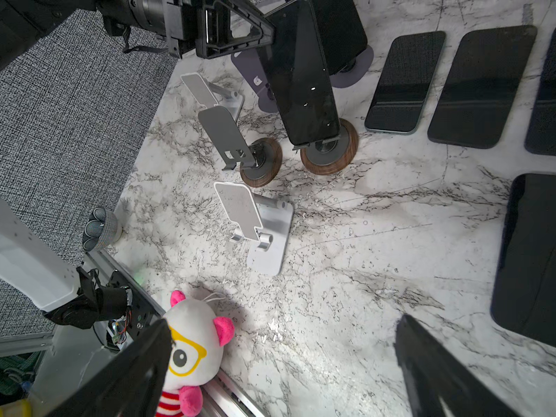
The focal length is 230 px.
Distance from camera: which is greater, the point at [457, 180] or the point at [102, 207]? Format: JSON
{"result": "point at [102, 207]"}

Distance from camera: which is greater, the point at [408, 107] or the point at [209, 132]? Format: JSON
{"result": "point at [209, 132]"}

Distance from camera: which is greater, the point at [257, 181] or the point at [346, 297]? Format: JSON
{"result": "point at [257, 181]"}

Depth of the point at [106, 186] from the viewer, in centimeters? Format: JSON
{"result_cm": 73.0}

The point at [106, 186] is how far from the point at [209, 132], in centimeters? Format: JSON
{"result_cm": 56.7}

